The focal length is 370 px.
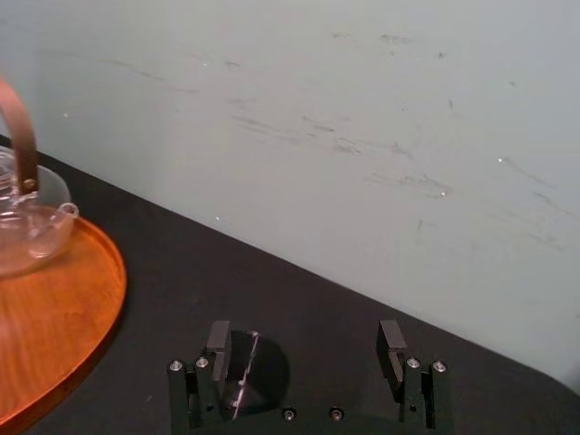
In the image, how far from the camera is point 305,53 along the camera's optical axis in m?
0.40

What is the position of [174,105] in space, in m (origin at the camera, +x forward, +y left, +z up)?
(0.491, 0.155, 0.150)

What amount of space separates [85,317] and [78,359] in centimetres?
4.8

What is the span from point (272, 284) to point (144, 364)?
0.18m

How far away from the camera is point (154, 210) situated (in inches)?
21.36

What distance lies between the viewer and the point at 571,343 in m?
0.40

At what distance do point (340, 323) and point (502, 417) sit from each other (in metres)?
0.18

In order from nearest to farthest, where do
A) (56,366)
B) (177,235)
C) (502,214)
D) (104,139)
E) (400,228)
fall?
(56,366), (502,214), (400,228), (177,235), (104,139)

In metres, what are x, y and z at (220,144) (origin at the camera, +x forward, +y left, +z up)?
(0.485, 0.091, 0.096)

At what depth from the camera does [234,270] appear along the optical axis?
459mm

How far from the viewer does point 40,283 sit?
0.36 m

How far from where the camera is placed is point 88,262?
401mm

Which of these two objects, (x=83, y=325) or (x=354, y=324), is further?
(x=354, y=324)

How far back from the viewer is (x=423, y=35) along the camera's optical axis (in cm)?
35.0

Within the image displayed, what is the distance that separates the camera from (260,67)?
0.42 meters

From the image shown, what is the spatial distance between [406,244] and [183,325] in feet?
0.87

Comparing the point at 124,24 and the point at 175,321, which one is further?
the point at 124,24

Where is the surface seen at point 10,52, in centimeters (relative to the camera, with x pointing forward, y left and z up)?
(57.3, 43.6, 25.8)

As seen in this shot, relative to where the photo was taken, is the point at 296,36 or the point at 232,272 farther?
the point at 232,272

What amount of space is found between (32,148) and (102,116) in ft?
0.85

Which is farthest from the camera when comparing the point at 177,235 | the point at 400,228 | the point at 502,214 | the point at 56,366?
the point at 177,235

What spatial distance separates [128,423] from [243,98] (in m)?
0.35

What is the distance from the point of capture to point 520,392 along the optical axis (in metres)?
0.38
